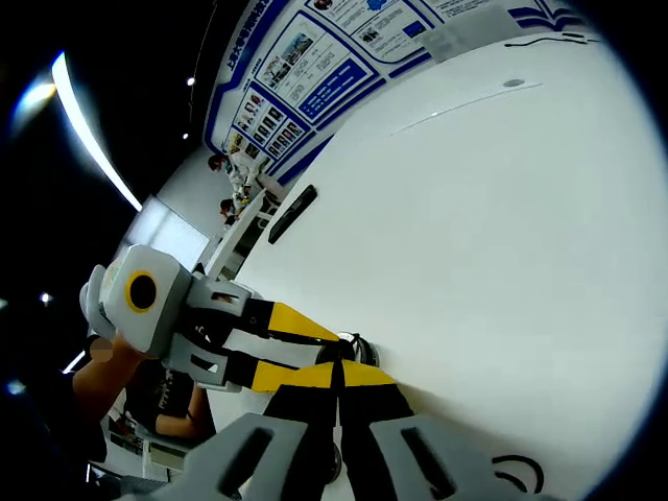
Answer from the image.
Is it the spot at pixel 359,364 or the spot at pixel 153,210 that's farther from the camera?
spot at pixel 153,210
Which one is farther, camera-wise: the spot at pixel 204,199 or the spot at pixel 478,185?
spot at pixel 204,199
Give me the range from the camera to the spot at pixel 435,296. (in m) Just the number.
0.13
Does the spot at pixel 213,187 lie beyond 7.8 m of the camera? True or false?
false
Can you tell how far the spot at pixel 186,215 is from the camera? (in m) Just the number.
3.20
What distance is there between the spot at pixel 478,185 and the spot at pixel 435,296? (in m) Just the number.
0.10
